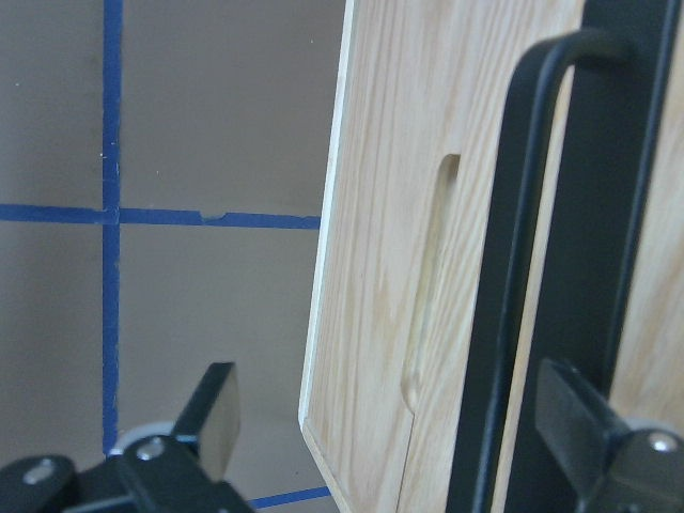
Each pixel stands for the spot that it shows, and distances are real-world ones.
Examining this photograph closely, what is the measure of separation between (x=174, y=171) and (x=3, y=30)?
0.11 metres

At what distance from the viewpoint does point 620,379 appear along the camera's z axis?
0.482 feet

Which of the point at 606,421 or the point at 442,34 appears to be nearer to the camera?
the point at 606,421

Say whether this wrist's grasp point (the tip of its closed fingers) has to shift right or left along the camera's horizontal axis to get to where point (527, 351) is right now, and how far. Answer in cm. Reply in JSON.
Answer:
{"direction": "right", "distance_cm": 4.4}

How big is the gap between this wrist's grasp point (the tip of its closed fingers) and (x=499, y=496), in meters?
0.06

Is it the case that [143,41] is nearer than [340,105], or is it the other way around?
[143,41]

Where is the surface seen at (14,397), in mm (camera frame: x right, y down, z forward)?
(-217, 92, 321)

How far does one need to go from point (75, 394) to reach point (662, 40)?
36.8 cm

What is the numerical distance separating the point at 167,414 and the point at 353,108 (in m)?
0.25

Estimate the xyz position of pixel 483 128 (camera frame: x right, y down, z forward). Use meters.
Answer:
(0.053, -0.050, 0.199)

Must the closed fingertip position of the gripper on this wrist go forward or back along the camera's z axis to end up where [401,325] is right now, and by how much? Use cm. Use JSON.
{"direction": "forward", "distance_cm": 9.5}

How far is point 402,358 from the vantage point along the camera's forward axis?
252 mm

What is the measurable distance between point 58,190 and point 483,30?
0.26 meters

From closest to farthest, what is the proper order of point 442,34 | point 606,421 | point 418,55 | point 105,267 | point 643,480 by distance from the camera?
point 643,480, point 606,421, point 442,34, point 418,55, point 105,267

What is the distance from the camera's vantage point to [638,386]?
0.14 metres

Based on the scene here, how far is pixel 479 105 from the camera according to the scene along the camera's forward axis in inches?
7.92

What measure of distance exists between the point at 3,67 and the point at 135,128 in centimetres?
7.2

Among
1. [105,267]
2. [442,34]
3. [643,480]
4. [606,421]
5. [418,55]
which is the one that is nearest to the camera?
[643,480]

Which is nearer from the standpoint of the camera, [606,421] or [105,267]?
[606,421]

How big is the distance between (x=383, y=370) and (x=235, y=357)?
142 millimetres

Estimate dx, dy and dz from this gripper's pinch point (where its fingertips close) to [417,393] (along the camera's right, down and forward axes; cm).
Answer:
(2.1, 2.9, 8.3)

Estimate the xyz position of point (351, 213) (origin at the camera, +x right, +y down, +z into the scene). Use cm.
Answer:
(0.0, -2.7, 31.9)

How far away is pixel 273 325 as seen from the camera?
0.37 m

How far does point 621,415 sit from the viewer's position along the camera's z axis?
14.7 cm

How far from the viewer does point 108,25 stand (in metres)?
0.29

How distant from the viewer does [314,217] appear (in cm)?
36.3

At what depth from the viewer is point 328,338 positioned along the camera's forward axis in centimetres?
34.9
